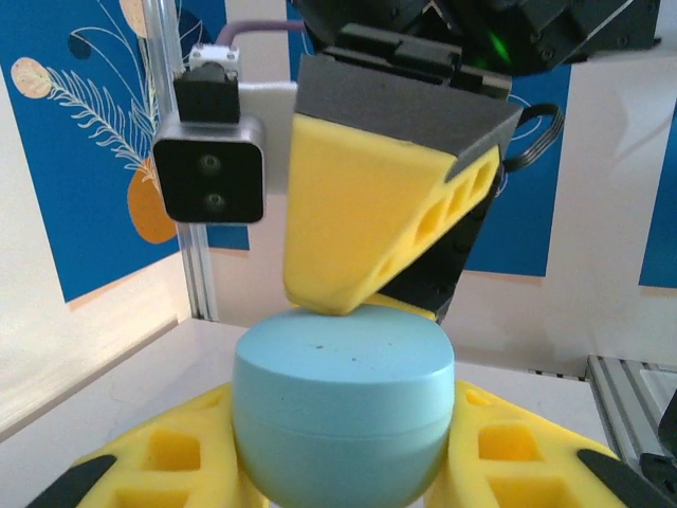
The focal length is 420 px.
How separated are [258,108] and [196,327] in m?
0.698

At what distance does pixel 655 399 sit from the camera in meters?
0.550

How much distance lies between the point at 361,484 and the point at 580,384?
2.102 ft

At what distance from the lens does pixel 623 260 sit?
23.52 inches

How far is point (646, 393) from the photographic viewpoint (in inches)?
22.11

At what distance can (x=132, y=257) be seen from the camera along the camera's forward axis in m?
0.722

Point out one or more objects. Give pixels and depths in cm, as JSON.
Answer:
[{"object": "case", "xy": [339, 392], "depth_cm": 6.0}]

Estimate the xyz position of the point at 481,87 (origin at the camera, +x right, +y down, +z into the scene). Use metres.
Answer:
(0.044, -0.051, 0.127)

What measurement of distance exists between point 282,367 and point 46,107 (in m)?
0.668

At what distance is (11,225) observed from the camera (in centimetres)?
53.1

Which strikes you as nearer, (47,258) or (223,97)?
(223,97)

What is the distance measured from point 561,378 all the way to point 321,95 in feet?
2.098

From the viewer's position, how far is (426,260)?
6.11 inches

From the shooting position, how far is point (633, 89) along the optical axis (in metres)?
0.535

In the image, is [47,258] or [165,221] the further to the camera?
[165,221]

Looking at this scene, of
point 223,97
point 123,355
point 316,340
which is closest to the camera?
point 316,340

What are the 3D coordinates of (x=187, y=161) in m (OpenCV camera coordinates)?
(-0.057, -0.034, 0.157)

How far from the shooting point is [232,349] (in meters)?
0.709
